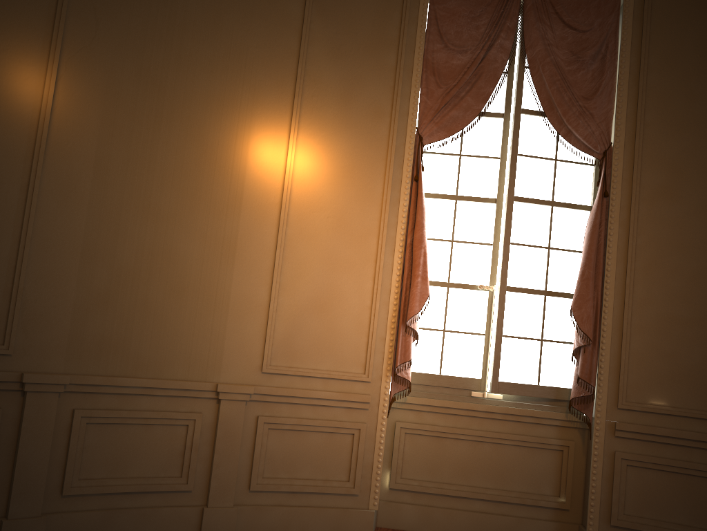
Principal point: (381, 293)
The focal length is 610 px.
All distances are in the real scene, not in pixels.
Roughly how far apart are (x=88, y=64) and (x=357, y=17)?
1.73 metres

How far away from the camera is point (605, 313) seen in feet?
12.8

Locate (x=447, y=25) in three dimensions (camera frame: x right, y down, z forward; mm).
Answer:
(452, -1832, 4193)

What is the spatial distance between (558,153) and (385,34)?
4.71 ft

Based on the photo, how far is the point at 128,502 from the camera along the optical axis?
11.2ft

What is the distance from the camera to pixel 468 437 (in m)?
4.14

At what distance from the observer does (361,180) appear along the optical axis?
4.03 metres

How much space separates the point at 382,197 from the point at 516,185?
938 mm

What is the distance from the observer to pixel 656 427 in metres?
3.71

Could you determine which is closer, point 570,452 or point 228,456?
point 228,456

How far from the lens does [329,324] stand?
3.92m

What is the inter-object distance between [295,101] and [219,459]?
2.25 m

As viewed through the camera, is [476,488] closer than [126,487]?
No

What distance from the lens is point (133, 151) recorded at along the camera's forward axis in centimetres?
344

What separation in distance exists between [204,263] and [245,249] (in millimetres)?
260

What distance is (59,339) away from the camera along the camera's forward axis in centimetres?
320

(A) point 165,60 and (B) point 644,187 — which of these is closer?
(A) point 165,60

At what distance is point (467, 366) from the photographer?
4211 millimetres

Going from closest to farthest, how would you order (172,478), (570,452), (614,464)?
(172,478), (614,464), (570,452)

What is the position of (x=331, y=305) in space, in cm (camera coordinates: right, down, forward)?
(-33, 7, 393)

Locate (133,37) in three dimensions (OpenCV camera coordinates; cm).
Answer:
(-140, -144, 345)

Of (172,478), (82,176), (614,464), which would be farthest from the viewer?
(614,464)

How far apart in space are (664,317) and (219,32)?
128 inches
